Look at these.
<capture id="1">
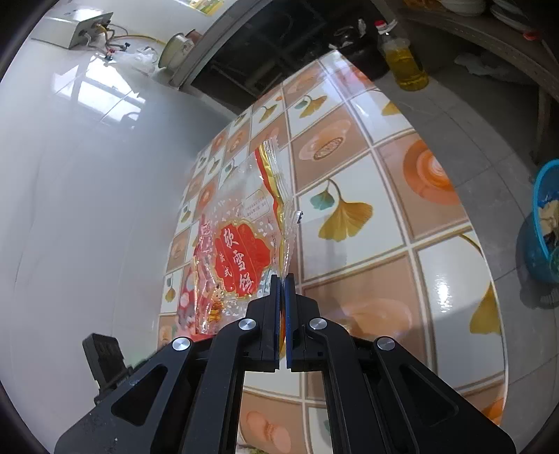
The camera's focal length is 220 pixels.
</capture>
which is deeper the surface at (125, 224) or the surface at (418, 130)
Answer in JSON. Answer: {"answer": "surface at (418, 130)"}
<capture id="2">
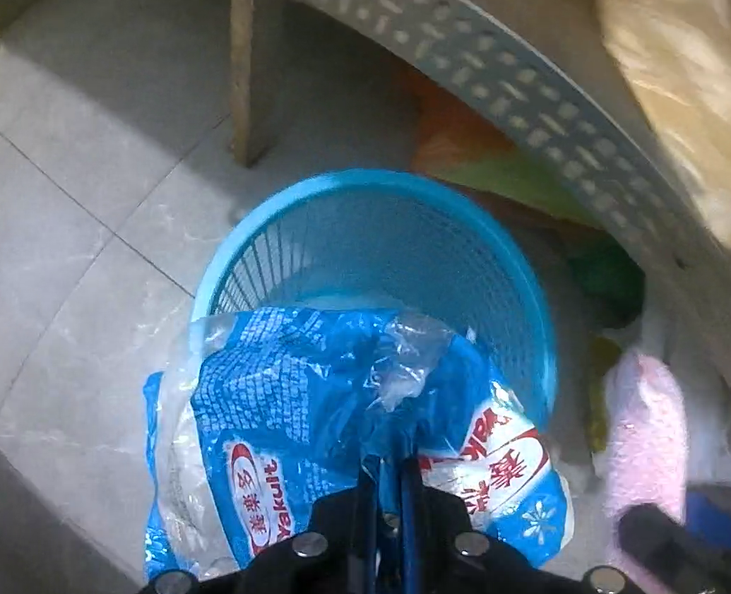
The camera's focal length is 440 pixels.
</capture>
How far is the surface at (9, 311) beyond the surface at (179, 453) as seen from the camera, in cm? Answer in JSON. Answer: {"answer_cm": 27.2}
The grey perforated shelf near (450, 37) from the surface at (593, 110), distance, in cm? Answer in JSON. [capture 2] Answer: {"answer_cm": 7.3}
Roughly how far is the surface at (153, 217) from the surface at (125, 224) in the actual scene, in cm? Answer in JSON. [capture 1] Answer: {"answer_cm": 10.0}
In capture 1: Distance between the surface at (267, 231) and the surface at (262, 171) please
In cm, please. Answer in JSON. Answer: {"answer_cm": 3.6}
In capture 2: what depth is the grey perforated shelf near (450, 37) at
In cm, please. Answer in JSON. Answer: {"answer_cm": 17.6}
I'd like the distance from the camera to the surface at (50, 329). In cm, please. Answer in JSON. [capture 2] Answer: {"answer_cm": 40.7}
